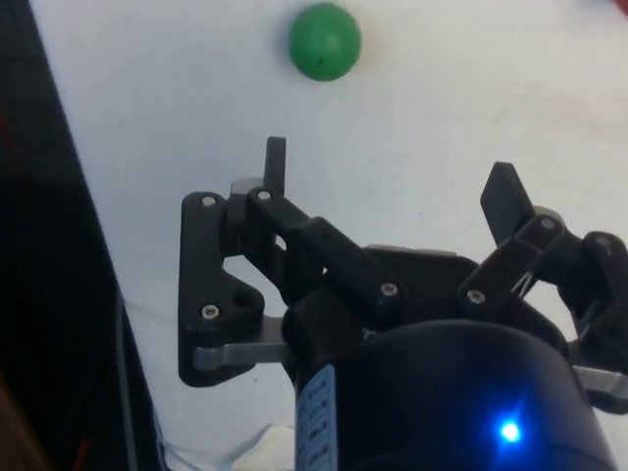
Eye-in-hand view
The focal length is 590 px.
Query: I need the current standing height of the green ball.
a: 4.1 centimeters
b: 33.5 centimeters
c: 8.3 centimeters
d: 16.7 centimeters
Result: a: 4.1 centimeters
